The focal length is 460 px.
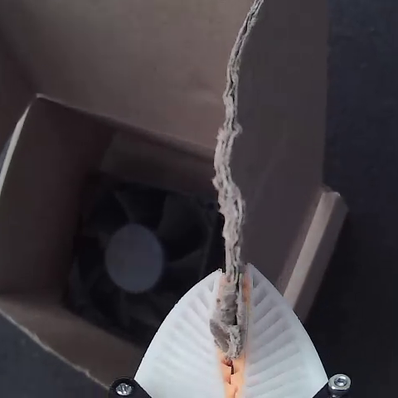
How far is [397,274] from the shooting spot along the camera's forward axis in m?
0.239

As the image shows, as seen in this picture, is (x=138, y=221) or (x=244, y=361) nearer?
(x=244, y=361)

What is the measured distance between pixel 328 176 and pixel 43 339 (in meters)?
0.188

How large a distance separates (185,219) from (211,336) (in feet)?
0.501

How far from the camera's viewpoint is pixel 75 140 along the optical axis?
279 mm

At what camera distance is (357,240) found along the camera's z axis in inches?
9.84

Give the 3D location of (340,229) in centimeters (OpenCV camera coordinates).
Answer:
(8.1, 1.7, 25.3)

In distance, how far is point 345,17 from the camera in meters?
0.266

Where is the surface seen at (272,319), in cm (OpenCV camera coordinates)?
(1.9, 3.1, 11.4)

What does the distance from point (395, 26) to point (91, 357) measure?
275 mm

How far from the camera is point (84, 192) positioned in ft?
0.993

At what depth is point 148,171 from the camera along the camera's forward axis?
0.304 meters

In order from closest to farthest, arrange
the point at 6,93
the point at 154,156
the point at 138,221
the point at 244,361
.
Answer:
the point at 244,361, the point at 6,93, the point at 138,221, the point at 154,156

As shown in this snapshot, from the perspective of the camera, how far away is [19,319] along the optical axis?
0.765 feet

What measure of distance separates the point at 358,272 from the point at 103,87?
6.77 inches

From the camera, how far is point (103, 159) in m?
0.310

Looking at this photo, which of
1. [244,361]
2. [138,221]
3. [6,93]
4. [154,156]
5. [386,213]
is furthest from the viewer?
[154,156]

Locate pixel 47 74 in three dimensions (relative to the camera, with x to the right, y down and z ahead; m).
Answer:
(-0.079, -0.064, 0.215)

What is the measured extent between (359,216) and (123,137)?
0.544 ft

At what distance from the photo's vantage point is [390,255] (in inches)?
9.52

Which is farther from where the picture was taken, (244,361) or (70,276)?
(70,276)

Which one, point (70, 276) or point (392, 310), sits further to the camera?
point (70, 276)

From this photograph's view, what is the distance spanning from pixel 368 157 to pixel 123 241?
15.5 cm
